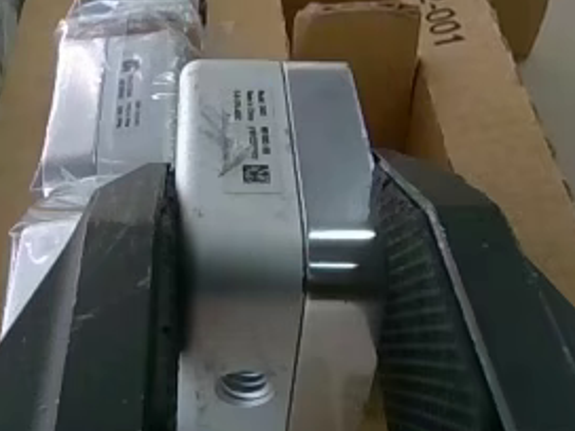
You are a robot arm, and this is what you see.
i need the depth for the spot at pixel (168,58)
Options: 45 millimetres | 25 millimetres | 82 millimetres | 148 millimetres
148 millimetres
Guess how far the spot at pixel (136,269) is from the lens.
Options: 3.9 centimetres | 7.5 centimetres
7.5 centimetres
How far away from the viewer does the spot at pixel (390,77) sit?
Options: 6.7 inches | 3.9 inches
6.7 inches
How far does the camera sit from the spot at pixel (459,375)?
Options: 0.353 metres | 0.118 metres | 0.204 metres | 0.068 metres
0.068 metres
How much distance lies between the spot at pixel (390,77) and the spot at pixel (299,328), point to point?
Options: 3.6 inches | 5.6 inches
3.6 inches
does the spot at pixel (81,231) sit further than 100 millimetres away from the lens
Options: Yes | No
No
